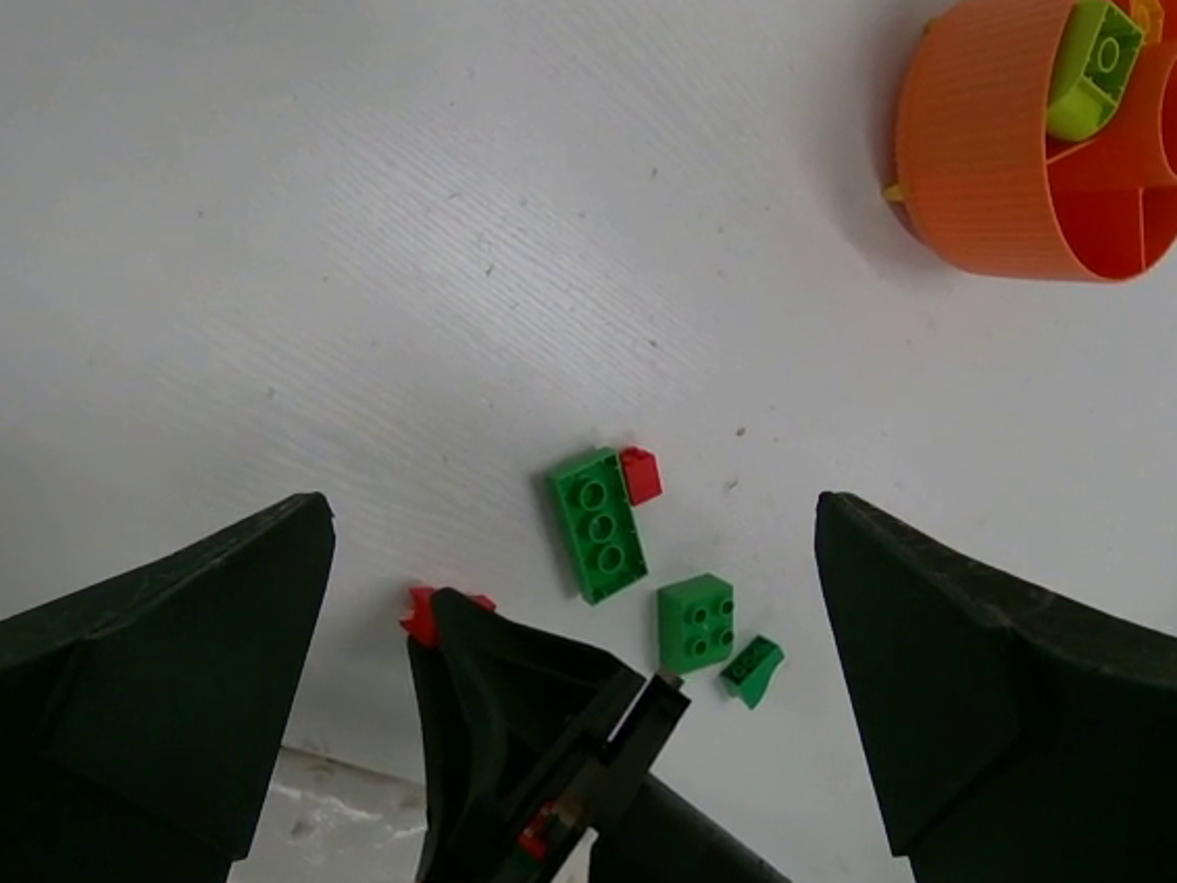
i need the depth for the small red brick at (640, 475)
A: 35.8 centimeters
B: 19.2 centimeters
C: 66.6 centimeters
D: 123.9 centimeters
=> A
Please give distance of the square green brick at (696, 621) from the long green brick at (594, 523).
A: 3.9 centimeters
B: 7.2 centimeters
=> B
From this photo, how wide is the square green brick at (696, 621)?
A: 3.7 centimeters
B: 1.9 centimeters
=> A
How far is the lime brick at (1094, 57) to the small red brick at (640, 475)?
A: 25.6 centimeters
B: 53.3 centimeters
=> A
